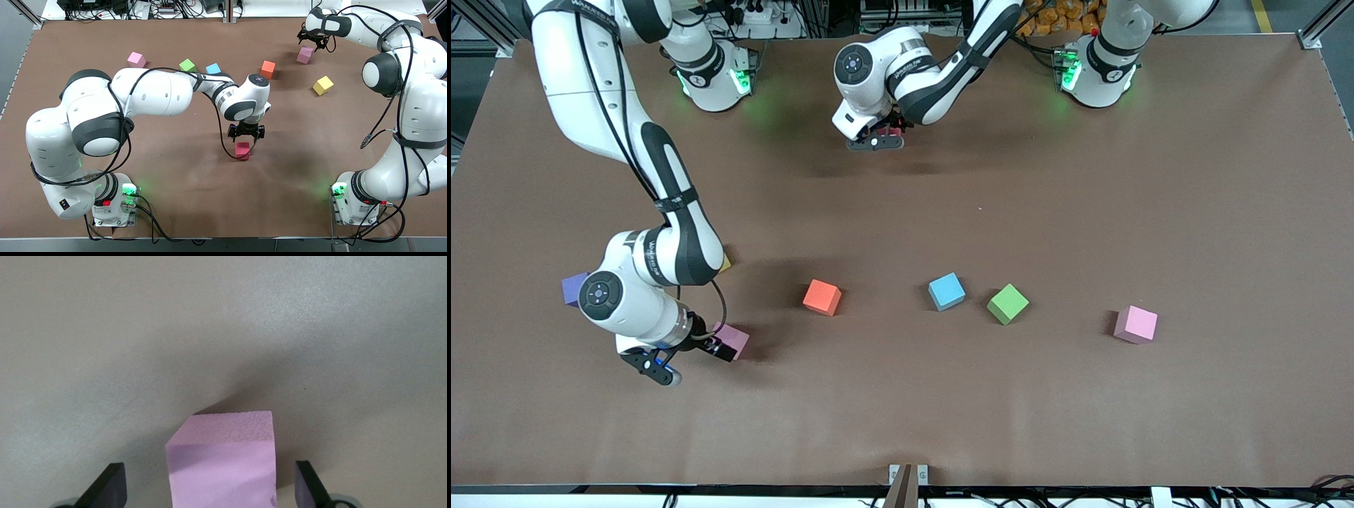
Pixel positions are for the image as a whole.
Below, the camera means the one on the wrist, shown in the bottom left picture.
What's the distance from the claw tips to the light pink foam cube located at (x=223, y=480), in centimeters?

1.7 centimeters

